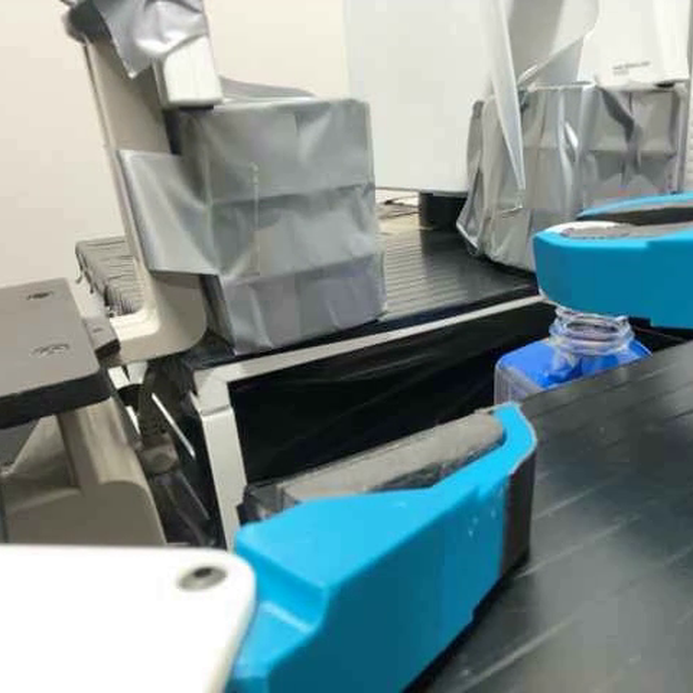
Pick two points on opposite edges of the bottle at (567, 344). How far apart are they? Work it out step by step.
Actual size ≈ 7.0 cm
Edges: (495, 368), (628, 324)
Size in the image = sqrt((628 - 495)^2 + (368 - 324)^2) = 140 px
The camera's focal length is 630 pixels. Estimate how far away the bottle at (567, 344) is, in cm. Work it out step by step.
Distance = focal length * actual size / size in the image = 630 * 7.0 / 140 = 31.5 cm
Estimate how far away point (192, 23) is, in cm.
24.8
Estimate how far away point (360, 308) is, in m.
0.334
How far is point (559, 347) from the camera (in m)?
0.308
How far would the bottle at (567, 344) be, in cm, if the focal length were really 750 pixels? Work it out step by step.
Distance = focal length * actual size / size in the image = 750 * 7.0 / 140 = 37.5 cm
